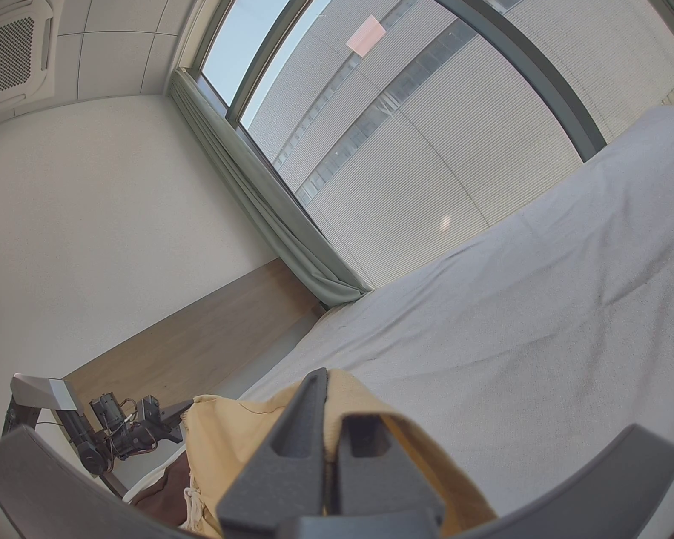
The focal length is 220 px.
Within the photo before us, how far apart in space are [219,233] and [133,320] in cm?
70.9

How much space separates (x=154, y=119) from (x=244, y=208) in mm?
1232

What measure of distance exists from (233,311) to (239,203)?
0.758 m

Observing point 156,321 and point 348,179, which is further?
point 348,179

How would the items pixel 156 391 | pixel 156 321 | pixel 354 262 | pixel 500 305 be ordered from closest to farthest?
pixel 500 305 → pixel 156 391 → pixel 156 321 → pixel 354 262

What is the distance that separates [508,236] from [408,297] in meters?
0.378

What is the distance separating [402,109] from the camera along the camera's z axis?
2.844ft

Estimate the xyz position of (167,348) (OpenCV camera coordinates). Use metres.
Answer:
(-0.731, 0.354, 0.784)

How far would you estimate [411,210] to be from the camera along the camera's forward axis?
104.4 centimetres

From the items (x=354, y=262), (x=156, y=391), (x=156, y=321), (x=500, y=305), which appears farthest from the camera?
(x=354, y=262)

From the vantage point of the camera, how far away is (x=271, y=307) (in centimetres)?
120.7

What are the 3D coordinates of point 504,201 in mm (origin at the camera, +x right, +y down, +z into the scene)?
(743, -288, 811)

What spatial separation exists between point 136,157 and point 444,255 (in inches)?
77.28

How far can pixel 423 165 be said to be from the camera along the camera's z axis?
93.4 centimetres

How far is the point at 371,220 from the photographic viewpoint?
116.9 centimetres

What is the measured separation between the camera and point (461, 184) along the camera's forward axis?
2.895ft

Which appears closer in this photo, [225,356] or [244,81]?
[225,356]

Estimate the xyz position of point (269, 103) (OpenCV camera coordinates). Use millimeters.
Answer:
(-439, -1096, 1191)

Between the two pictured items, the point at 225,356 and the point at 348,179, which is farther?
the point at 348,179

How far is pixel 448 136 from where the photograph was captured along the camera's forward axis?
824 mm

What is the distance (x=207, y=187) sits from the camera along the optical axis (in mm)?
1339

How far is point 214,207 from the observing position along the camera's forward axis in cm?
131.2

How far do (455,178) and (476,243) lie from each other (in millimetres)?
363
